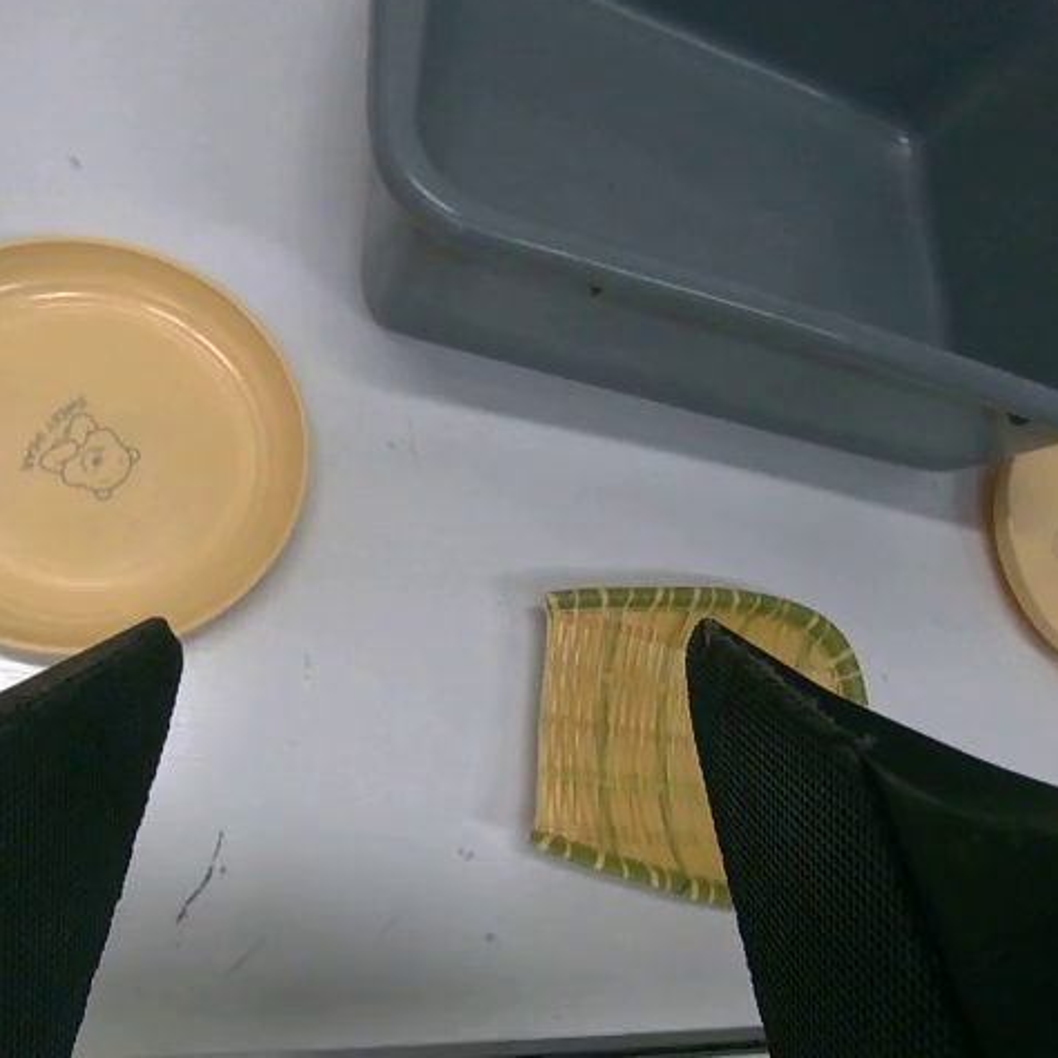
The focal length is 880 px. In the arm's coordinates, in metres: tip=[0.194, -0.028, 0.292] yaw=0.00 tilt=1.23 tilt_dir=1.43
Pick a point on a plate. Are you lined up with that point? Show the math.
Plate: at (68, 438)
Where the gripper would land, going straight down: (214, 747)
Offset right in the picture ≈ -0.081 m
Offset up in the picture ≈ 0.135 m
Picture right, in the arm's axes = (cos(yaw), sin(yaw)) = (cos(0.00), sin(0.00)) = (1.000, 0.000)
Picture up, in the arm's axes = (-sin(yaw), cos(yaw)) = (0.000, 1.000)
Move = offset right × picture right + offset up × picture up = -0.081 × (1.000, 0.000) + 0.135 × (0.000, 1.000) = (-0.081, 0.135) m
Goal = tip + move = (0.194, -0.028) + (-0.081, 0.135) = (0.113, 0.107) m
Distance to move = √((-0.081)² + 0.135²) = 0.157 m
Lined up (within 0.02 m)? 0.157 ≥ 0.02, so no
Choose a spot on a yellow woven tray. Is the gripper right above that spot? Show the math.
Yellow woven tray: at (623, 811)
Where the gripper would land, going straight down: (214, 747)
Offset right in the picture ≈ 0.202 m
Offset up in the picture ≈ -0.025 m
Picture right, in the arm's axes = (cos(yaw), sin(yaw)) = (cos(0.00), sin(0.00)) = (1.000, 0.000)
Picture up, in the arm's axes = (-sin(yaw), cos(yaw)) = (0.000, 1.000)
Move = offset right × picture right + offset up × picture up = 0.202 × (1.000, 0.000) + (-0.025) × (0.000, 1.000) = (0.202, -0.025) m
Goal = tip + move = (0.194, -0.028) + (0.202, -0.025) = (0.396, -0.053) m
Distance to move = √(0.202² + (-0.025)²) = 0.204 m
Lined up (within 0.02 m)? 0.204 ≥ 0.02, so no
